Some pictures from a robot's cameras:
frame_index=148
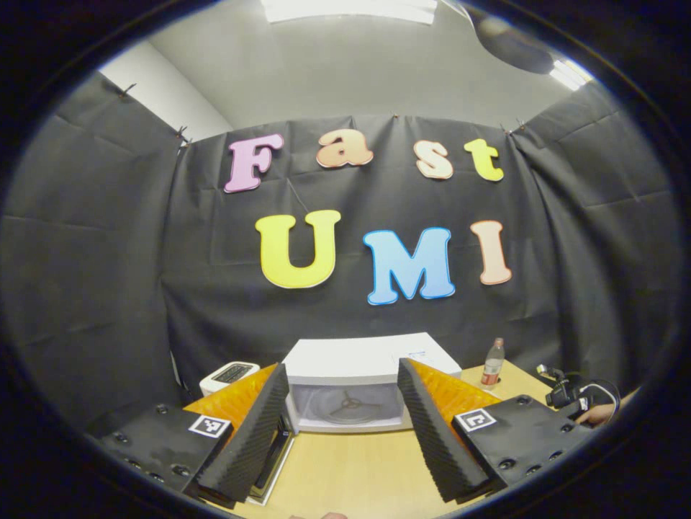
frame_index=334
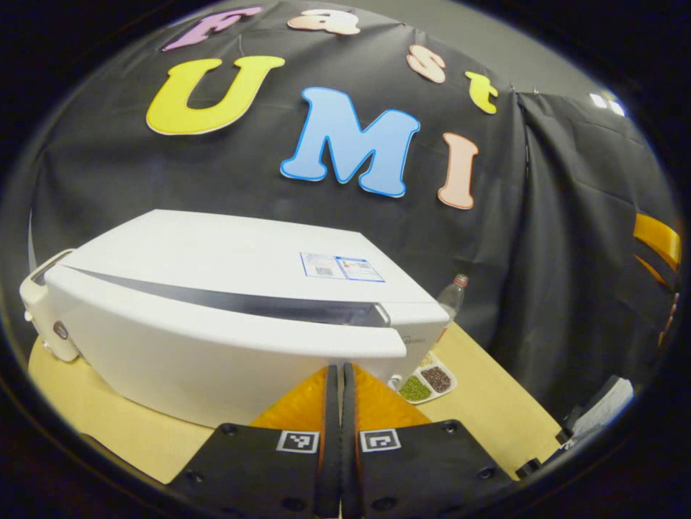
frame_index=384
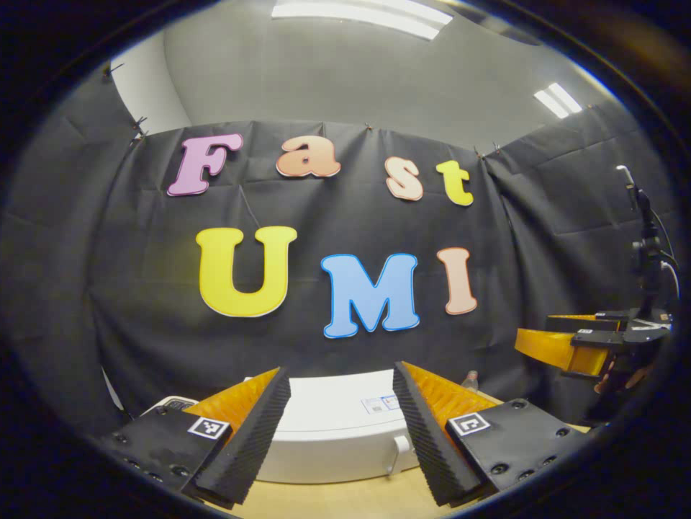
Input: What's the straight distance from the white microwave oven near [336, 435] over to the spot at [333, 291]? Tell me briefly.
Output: 21.1 inches or so.
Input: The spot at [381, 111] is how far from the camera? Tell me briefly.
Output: 69.3 inches from the camera.
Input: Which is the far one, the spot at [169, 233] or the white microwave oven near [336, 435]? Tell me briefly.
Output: The farther one is the spot at [169, 233].
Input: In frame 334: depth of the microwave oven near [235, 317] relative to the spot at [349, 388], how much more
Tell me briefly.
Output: Something like 1.0 inches.
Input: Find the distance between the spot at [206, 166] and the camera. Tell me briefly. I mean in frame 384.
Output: Somewhere near 28.7 inches.
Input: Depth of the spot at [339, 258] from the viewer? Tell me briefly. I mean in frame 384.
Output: Roughly 31.4 inches from the viewpoint.
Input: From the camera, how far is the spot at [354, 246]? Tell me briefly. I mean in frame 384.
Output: I'd estimate 32.1 inches.
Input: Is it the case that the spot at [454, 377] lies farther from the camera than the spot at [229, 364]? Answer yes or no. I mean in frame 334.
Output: yes
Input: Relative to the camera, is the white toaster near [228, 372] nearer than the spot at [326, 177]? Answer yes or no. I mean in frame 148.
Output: yes
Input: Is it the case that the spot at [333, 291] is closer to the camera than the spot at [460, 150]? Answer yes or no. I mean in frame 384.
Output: yes
